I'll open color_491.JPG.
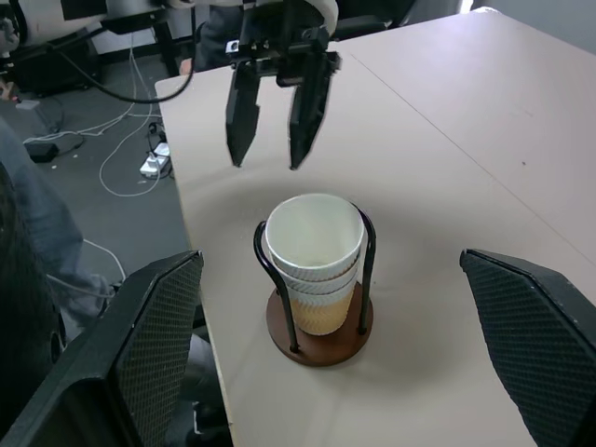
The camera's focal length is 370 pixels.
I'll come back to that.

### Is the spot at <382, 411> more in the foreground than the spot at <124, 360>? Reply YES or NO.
NO

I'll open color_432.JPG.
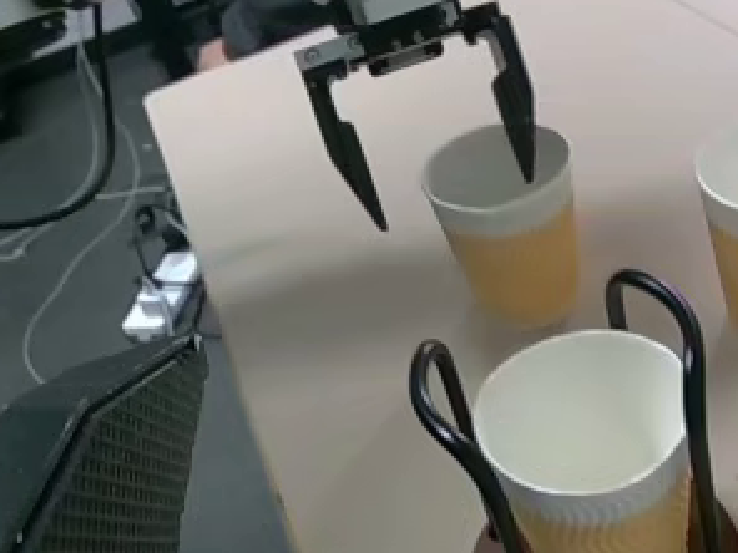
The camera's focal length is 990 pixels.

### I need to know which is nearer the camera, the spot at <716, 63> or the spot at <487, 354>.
spot at <487, 354>

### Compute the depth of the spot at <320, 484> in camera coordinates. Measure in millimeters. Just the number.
439

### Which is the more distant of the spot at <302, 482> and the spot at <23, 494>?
spot at <302, 482>

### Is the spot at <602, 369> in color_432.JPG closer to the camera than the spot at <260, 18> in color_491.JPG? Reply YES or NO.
NO

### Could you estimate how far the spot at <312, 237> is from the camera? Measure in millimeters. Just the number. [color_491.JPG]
288

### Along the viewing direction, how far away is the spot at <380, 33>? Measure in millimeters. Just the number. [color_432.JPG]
434

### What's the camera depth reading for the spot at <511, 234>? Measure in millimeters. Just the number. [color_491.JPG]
404

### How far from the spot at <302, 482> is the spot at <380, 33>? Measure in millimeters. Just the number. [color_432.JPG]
202

